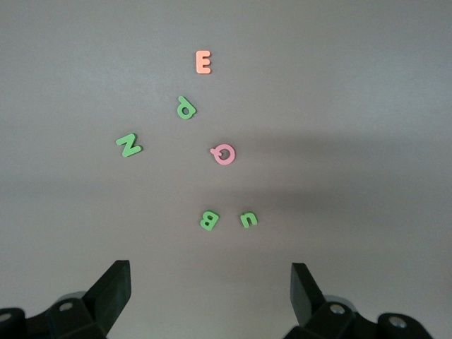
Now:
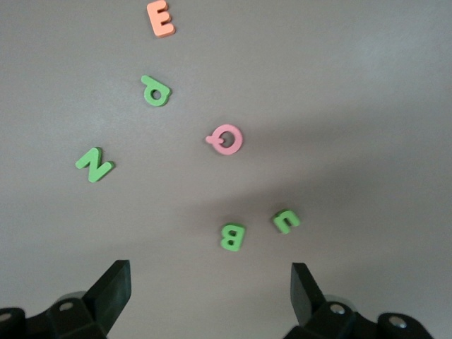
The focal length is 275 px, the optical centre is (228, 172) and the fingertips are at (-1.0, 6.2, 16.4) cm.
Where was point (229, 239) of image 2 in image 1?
[206, 221]
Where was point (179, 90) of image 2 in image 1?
[202, 112]
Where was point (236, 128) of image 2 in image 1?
[232, 148]
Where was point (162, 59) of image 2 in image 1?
[196, 88]
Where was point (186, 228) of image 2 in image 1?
[179, 206]
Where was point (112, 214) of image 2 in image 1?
[131, 182]
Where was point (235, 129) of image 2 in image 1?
[232, 149]
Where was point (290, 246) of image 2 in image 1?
[247, 237]
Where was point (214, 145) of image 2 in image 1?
[214, 156]
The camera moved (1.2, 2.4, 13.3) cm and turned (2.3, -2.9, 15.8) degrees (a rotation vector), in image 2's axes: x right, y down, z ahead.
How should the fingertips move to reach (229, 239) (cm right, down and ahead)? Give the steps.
Match in image 1: (206, 221)
Lens distortion: small
Without the rotation = (206, 221) rotated by (-2.3, 2.9, -15.8) degrees = (235, 235)
Shift in x = 235 − 229 = 6 px, too small to triangulate
Depth ≈ 32.0 cm
Right of the camera = (x − centre x) × depth / focal length = (229 − 228) × 32.0 / 275 = 0.1 cm
Down from the camera = (y − centre y) × depth / focal length = (239 − 172) × 32.0 / 275 = 7.8 cm
From the fingertips = (right, down, depth) − fingertips = (0.1, 7.8, 32.0) − (-1.0, 6.2, 16.4) = (1.1, 1.6, 15.6) cm
Between the fingers? no
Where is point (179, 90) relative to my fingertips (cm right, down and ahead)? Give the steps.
Match in image 1: (202, 112)
Lens distortion: small
Without the rotation = (202, 112) rotated by (-2.3, 2.9, -15.8) degrees = (202, 131)
Shift in y = 131 − 90 = 41 px
Pixels from centre = 131 − 172 = -41 px
Depth = (focal length × move down − pixels from centre × move ahead) / shift = (275 × 2.4 − (-41) × 13.3) / 41 = (660 − (-545.3)) / 41 = 1205.3 / 41 = 29.4 cm
Right of the camera = (x − centre x) × depth / focal length = (179 − 228) × 29.4 / 275 = -5.2 cm
Down from the camera = (y − centre y) × depth / focal length = (90 − 172) × 29.4 / 275 = -8.8 cm
From the fingertips = (right, down, depth) − fingertips = (-5.2, -8.8, 29.4) − (-1.0, 6.2, 16.4) = (-4.2, -15.0, 13.0) cm
Between the fingers? no
